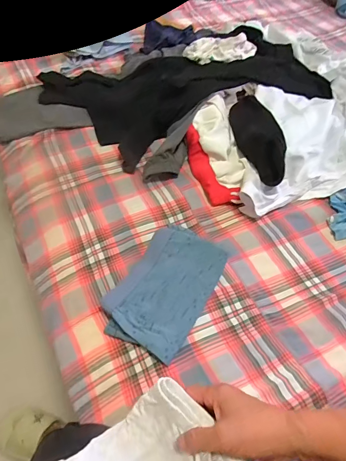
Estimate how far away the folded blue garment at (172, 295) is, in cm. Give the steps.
Edge pixels: (191, 231), (131, 342)
True size: about 21.3 cm
Size in the image = sqrt((191 - 131)^2 + (342 - 231)^2) = 126 px
Focal length: about 340 px
Distance = focal length * true size / size in the image = 340 * 21.3 / 126 = 57.5 cm
